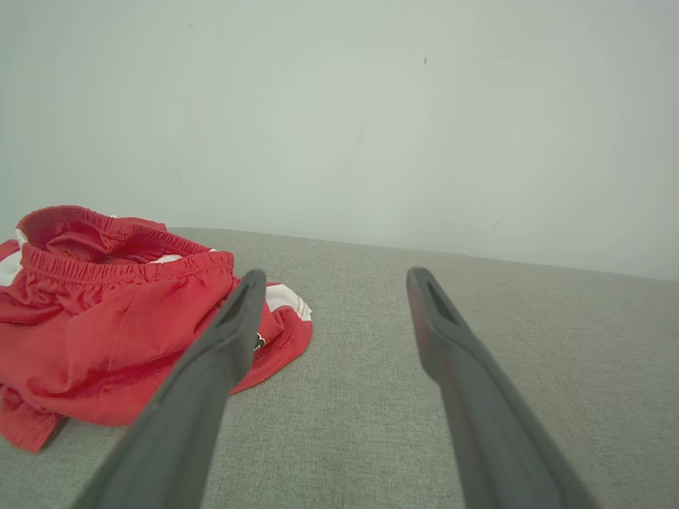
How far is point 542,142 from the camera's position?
56.4 centimetres

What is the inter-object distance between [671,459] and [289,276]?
1.138ft

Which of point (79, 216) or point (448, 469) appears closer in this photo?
point (448, 469)

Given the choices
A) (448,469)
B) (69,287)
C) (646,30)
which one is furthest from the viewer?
(646,30)

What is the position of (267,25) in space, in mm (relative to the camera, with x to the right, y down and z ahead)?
(-107, -344, 515)

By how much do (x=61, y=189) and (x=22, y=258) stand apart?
0.503m

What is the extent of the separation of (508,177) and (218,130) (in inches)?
19.60

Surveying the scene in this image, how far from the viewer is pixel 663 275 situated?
2.123 ft

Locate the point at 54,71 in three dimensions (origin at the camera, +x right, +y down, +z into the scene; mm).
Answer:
(-476, -309, 550)

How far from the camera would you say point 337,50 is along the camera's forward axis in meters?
0.525

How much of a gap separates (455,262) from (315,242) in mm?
190

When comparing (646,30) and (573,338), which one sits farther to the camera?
(646,30)

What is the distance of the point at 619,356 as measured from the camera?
305 millimetres

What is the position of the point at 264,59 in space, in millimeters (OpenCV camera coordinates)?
(-115, -303, 533)

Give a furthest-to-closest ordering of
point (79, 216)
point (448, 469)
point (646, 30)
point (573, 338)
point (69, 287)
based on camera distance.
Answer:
point (646, 30)
point (573, 338)
point (79, 216)
point (69, 287)
point (448, 469)

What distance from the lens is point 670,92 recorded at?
0.523 m

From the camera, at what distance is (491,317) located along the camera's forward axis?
1.110 ft

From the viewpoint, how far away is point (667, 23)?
0.487 metres

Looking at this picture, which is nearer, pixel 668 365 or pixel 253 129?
pixel 668 365

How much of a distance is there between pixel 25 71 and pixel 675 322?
1.004m

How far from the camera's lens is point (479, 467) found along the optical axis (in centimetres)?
6.0

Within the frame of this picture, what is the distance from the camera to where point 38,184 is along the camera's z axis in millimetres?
632

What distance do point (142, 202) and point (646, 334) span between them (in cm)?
76.6
